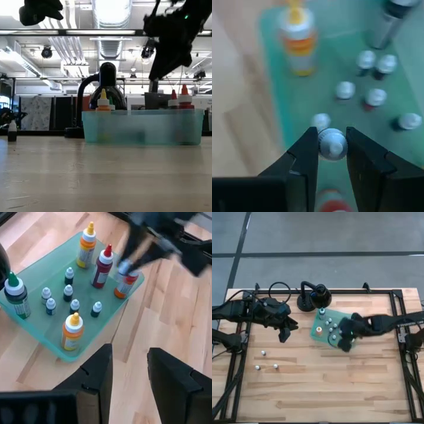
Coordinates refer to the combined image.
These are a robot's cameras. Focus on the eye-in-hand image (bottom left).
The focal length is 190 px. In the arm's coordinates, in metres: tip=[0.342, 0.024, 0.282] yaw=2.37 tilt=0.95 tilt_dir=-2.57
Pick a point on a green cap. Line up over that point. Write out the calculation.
Green cap: at (13, 280)
Spot straight below the gripper: (75, 411)
Offset right in the image ≈ -0.128 m
Offset up in the image ≈ 0.164 m
Image right, in the arm's axes = (cos(yaw), sin(yaw)) = (cos(2.37), sin(2.37)) = (-0.717, 0.697)
Image up, in the arm's axes = (-sin(yaw), cos(yaw)) = (-0.697, -0.717)
Move = offset right * image right + offset up * image up = -0.128 * (-0.717, 0.697) + 0.164 * (-0.697, -0.717) = (-0.023, -0.207) m
New position = tip + move = (0.342, 0.024) + (-0.023, -0.207) = (0.319, -0.183) m
Length of the move = sqrt((-0.023)^2 + (-0.207)^2) = 0.208 m
Lined up before the move (within 0.02 m)? 0.208 >= 0.02, so no
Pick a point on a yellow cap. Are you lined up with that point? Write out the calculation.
Yellow cap: at (72, 330)
Spot straight below the gripper: (75, 411)
Offset right in the image ≈ -0.028 m
Offset up in the image ≈ 0.103 m
Image right, in the arm's axes = (cos(yaw), sin(yaw)) = (cos(2.37), sin(2.37)) = (-0.717, 0.697)
Image up, in the arm's axes = (-sin(yaw), cos(yaw)) = (-0.697, -0.717)
Move = offset right * image right + offset up * image up = -0.028 * (-0.717, 0.697) + 0.103 * (-0.697, -0.717) = (-0.052, -0.093) m
New position = tip + move = (0.342, 0.024) + (-0.052, -0.093) = (0.290, -0.069) m
Length of the move = sqrt((-0.052)^2 + (-0.093)^2) = 0.107 m
Lined up (within 0.02 m)? 0.107 >= 0.02, so no
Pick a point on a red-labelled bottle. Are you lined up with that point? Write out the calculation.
Red-labelled bottle: at (125, 282)
Spot straight below the gripper: (75, 411)
Offset right in the image ≈ 0.071 m
Offset up in the image ≈ 0.249 m
Image right, in the arm's axes = (cos(yaw), sin(yaw)) = (cos(2.37), sin(2.37)) = (-0.717, 0.697)
Image up, in the arm's axes = (-sin(yaw), cos(yaw)) = (-0.697, -0.717)
Move = offset right * image right + offset up * image up = 0.071 * (-0.717, 0.697) + 0.249 * (-0.697, -0.717) = (-0.224, -0.129) m
New position = tip + move = (0.342, 0.024) + (-0.224, -0.129) = (0.118, -0.105) m
Length of the move = sqrt((-0.224)^2 + (-0.129)^2) = 0.258 m
Lined up (within 0.02 m)? 0.258 >= 0.02, so no
